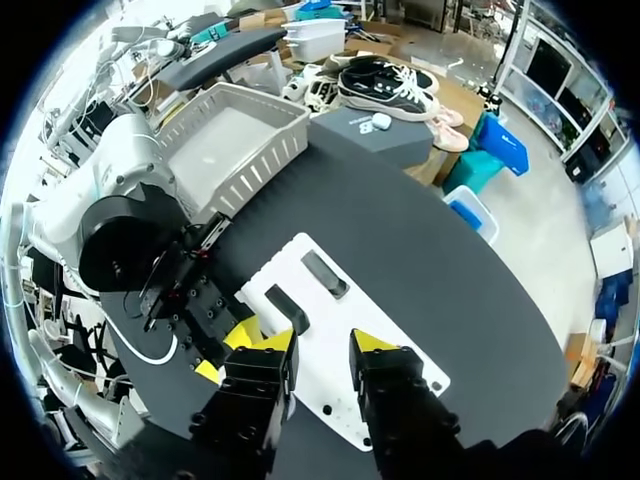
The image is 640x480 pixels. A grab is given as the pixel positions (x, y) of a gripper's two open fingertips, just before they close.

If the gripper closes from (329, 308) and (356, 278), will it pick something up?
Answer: Yes

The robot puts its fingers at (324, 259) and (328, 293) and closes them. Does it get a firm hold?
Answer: No

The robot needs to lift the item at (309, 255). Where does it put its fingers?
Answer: [[313, 288], [338, 264]]

